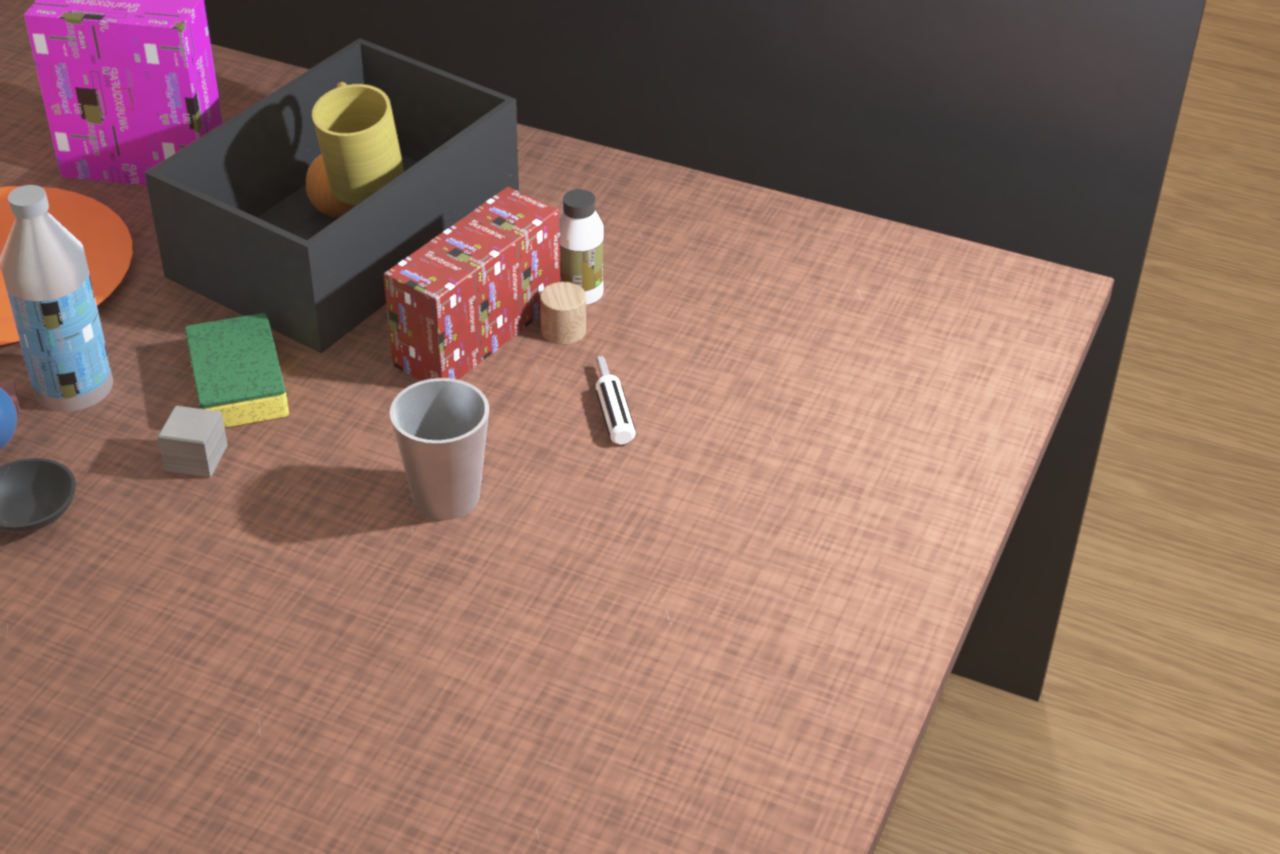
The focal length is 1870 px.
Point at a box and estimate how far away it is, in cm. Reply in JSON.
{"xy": [123, 82], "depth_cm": 183.7}
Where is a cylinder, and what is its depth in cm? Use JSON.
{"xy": [563, 313], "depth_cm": 170.9}
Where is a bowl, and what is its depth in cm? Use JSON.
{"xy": [34, 493], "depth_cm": 156.9}
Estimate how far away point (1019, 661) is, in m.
2.392
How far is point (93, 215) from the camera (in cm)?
185.4
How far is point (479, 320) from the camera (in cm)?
168.0
